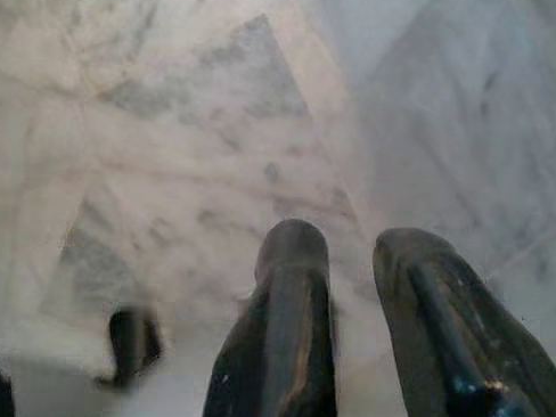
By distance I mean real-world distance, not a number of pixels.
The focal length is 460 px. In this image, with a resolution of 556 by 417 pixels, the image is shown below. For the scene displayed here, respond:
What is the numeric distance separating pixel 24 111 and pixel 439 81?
2.038 ft

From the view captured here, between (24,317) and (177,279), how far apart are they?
0.802 feet

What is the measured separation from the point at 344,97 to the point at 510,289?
352 millimetres

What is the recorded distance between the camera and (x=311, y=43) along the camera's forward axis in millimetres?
661

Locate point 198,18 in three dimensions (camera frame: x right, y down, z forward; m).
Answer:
(-0.116, -0.279, 0.692)

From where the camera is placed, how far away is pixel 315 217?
25.34 inches

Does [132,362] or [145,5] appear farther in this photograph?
[145,5]

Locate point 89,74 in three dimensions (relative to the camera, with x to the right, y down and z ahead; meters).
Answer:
(-0.284, -0.201, 0.713)

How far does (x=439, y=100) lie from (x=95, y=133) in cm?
50.4

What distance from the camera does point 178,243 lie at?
0.67m

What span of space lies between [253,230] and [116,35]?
0.36 metres

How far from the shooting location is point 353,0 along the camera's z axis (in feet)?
2.16

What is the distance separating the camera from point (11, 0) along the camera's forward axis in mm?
749

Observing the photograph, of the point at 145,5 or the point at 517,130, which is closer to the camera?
the point at 517,130

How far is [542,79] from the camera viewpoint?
2.020ft

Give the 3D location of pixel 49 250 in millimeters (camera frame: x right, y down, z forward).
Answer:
(-341, 63, 701)

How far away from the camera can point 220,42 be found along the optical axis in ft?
2.24

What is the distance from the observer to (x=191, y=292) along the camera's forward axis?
663 mm

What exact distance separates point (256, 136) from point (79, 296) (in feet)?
1.16

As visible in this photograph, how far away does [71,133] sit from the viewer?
2.329 ft
